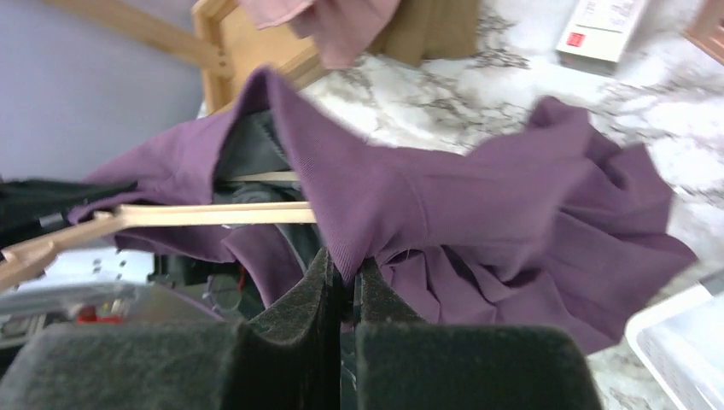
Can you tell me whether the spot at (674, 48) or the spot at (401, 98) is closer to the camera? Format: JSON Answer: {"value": "spot at (674, 48)"}
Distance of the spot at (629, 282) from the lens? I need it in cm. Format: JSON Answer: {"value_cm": 31.6}
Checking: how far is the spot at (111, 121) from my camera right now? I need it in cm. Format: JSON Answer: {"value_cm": 65.9}
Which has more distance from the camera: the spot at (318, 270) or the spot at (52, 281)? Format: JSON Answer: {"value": "spot at (52, 281)"}
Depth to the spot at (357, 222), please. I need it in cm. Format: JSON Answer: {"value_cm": 13.4}
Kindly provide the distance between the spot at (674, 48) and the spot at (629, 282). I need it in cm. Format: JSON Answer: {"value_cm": 22.4}
